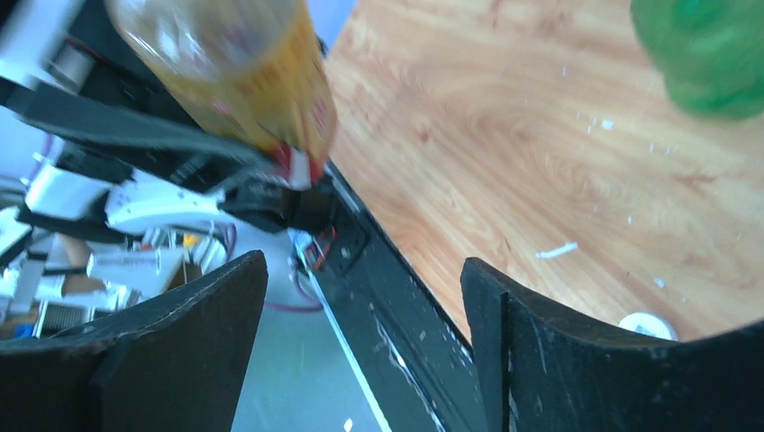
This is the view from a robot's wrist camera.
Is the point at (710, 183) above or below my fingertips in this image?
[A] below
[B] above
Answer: B
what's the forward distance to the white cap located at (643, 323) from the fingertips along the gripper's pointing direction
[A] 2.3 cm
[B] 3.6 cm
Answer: A
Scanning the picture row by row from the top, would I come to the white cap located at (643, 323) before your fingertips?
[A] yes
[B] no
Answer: B
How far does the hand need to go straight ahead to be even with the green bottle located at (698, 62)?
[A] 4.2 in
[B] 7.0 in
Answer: A
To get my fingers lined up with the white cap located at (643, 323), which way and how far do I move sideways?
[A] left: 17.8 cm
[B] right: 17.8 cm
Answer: B
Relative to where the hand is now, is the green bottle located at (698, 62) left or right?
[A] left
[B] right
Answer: B
